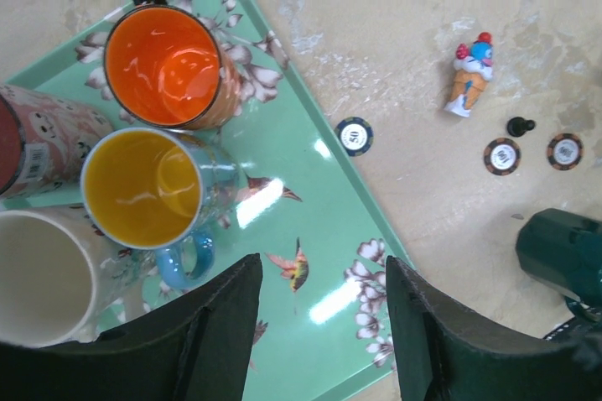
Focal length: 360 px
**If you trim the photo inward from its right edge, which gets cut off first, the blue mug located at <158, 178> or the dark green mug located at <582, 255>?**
the dark green mug

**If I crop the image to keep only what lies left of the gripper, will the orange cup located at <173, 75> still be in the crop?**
yes

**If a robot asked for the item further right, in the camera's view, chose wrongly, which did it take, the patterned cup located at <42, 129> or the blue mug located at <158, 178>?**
the patterned cup

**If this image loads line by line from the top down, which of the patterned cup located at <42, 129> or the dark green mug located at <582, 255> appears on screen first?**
the patterned cup

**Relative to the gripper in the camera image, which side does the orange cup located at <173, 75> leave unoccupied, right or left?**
right

